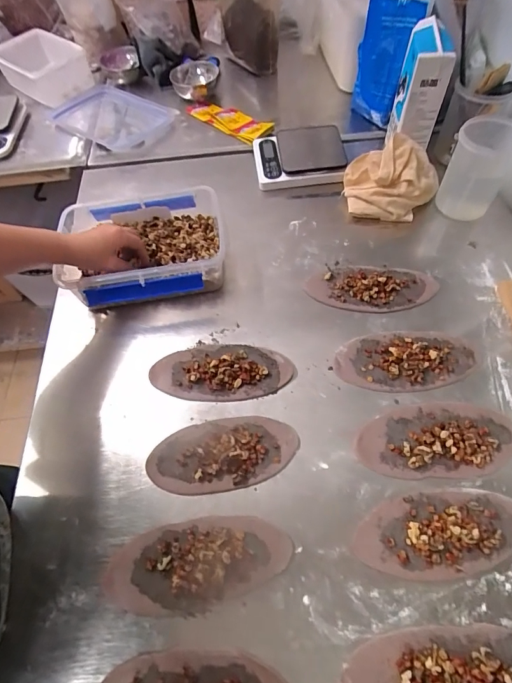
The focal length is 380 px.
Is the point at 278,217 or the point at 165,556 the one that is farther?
the point at 278,217

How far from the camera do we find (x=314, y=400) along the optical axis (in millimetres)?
526

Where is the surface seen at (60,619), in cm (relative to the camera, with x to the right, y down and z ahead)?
(-21.1, 29.9, 41.9)

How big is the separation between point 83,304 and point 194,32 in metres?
0.862

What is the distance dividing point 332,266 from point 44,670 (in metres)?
0.621

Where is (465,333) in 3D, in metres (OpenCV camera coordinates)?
(0.303, -0.012, 0.551)

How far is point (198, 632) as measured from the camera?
406 millimetres

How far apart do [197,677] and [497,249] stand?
713 millimetres

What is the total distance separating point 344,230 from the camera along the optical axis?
0.668m

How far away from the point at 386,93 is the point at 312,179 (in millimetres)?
216

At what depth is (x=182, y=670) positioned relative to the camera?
388mm

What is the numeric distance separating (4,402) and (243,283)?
1213 mm

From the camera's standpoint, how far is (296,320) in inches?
23.42

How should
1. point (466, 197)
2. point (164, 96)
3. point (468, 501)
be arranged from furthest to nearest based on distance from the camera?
point (164, 96) → point (466, 197) → point (468, 501)

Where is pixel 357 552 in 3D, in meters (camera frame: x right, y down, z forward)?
(0.113, 0.235, 0.431)

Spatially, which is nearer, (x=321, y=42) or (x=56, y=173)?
(x=56, y=173)

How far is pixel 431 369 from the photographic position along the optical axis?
1.716ft

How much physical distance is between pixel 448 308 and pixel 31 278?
119.4 centimetres

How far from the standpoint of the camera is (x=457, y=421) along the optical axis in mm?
485

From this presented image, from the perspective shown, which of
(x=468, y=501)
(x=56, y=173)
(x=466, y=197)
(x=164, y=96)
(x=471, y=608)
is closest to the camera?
(x=471, y=608)

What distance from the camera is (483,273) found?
608mm

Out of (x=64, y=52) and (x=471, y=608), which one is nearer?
(x=471, y=608)

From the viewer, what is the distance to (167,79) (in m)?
0.887
